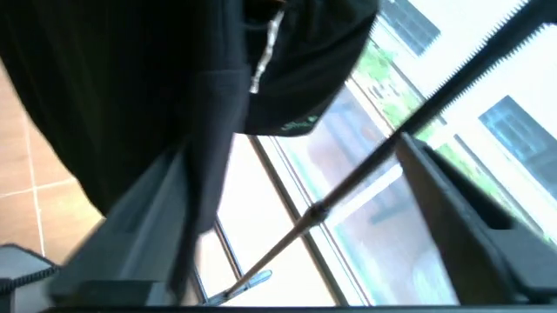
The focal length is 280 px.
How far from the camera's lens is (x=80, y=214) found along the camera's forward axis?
1087 mm

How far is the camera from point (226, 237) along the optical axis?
47.16 inches

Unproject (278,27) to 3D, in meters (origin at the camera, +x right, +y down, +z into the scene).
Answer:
(0.004, -0.195, 0.422)

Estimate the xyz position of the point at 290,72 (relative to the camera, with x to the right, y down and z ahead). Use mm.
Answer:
(26, -150, 502)

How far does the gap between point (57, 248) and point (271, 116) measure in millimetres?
975

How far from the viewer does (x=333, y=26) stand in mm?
432

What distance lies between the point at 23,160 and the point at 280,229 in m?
1.111

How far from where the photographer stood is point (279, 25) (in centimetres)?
42.4

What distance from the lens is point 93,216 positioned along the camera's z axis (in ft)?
3.597

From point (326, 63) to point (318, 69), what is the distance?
20 mm

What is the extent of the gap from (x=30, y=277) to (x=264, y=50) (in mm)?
845

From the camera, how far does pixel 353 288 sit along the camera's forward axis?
1.240 meters

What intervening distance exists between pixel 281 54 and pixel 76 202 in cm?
108.5

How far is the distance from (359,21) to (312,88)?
0.145m

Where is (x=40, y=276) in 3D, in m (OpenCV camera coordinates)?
(-0.629, 0.322, 0.742)

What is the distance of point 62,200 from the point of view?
3.593 feet

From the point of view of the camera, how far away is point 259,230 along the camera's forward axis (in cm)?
125.7

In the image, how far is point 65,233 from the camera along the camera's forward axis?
1.036 meters
